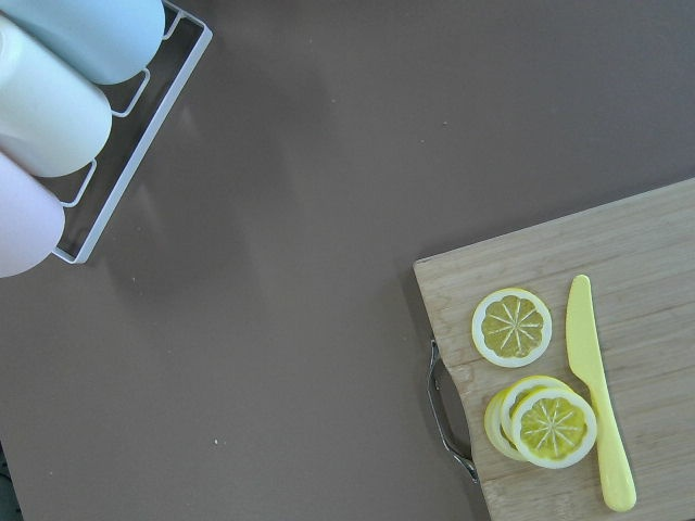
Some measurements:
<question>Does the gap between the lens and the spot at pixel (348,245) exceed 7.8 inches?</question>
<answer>Yes</answer>
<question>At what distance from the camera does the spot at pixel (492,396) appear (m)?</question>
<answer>0.377 meters or so.</answer>
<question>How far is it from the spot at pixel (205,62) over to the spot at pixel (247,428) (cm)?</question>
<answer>About 30.5 centimeters.</answer>
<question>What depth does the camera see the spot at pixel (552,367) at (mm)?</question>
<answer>372 millimeters or so.</answer>
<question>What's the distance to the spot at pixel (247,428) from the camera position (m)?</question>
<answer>It's 0.414 meters away.</answer>
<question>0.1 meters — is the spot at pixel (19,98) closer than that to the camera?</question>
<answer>No</answer>
